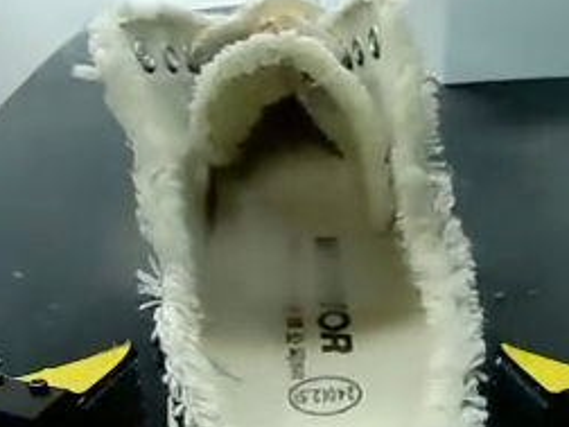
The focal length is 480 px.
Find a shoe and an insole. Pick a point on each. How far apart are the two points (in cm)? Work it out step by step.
Shoe: at (310, 279), depth ≈ 14.5 cm
Insole: at (314, 335), depth ≈ 12.6 cm
Difference across the image ≈ 1.2 cm
Depth difference = 14.5 − 12.6 = 1.9 cm
Distance = √(difference across the image² + depth difference²) = √(1.2² + 1.9²) = 2.2 cm
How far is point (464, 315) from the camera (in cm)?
9.2
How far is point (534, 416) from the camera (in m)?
0.08
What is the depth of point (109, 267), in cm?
18.0
